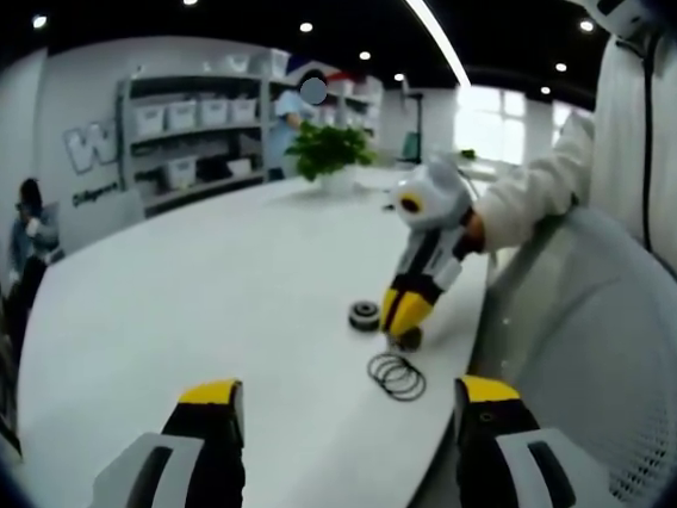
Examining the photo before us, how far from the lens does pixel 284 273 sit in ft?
1.398

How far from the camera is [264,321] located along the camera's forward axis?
12.22 inches

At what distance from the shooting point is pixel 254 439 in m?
0.162

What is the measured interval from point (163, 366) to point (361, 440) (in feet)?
0.762

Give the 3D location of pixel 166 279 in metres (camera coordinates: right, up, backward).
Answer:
(-0.335, -0.046, -0.410)

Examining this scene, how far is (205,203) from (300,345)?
40.13 inches

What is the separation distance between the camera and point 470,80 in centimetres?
362.1

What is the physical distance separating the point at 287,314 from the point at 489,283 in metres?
0.335

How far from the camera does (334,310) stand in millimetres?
333

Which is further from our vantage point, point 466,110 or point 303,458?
point 466,110

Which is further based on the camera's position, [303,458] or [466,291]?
[466,291]

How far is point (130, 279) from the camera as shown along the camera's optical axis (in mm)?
409

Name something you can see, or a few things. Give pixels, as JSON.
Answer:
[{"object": "mesh chair", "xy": [601, 366]}]

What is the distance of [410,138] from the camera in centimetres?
200.6

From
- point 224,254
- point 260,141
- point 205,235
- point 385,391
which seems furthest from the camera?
point 260,141

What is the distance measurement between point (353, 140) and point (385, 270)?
648 millimetres

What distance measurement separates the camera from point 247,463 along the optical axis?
5.54 inches

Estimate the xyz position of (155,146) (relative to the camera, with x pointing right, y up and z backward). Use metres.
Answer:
(-1.842, 1.103, -1.898)
